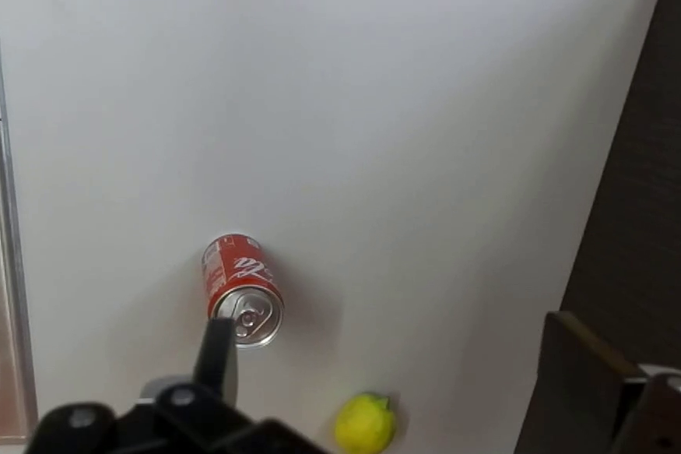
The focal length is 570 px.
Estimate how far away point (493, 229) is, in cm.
52.7
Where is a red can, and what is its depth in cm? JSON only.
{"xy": [239, 268], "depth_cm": 42.6}
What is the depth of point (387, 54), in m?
0.448
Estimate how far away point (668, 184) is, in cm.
44.7
